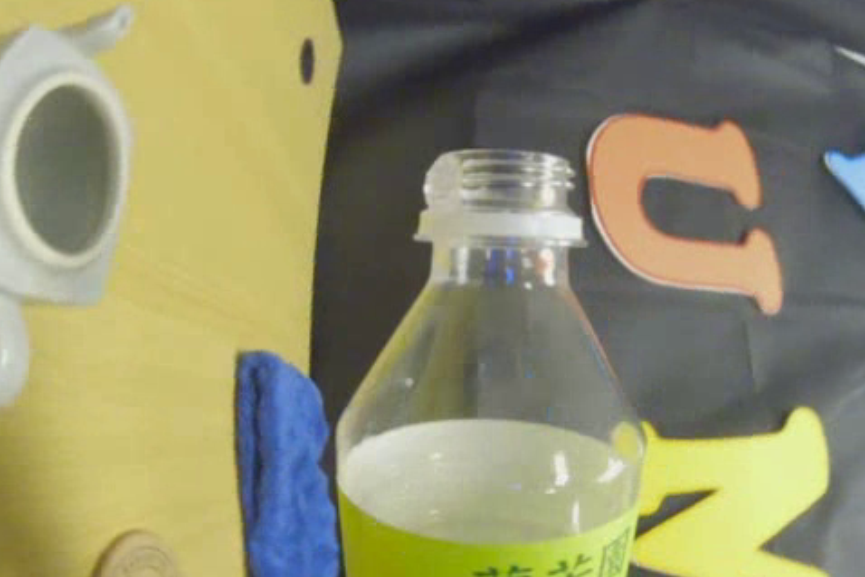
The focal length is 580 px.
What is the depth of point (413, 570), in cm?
9.5
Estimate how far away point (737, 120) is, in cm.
90.0
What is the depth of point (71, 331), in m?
0.172
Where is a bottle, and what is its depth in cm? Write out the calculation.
Location: (487, 422)
Edge pixels: (338, 468), (636, 504)
Size in pixels = √((636 - 338)² + (504 - 468)²) = 300 px
Actual size ≈ 5.5 cm
Depth = focal length · actual size / size in pixels = 580 · 5.5 / 300 = 10.6 cm
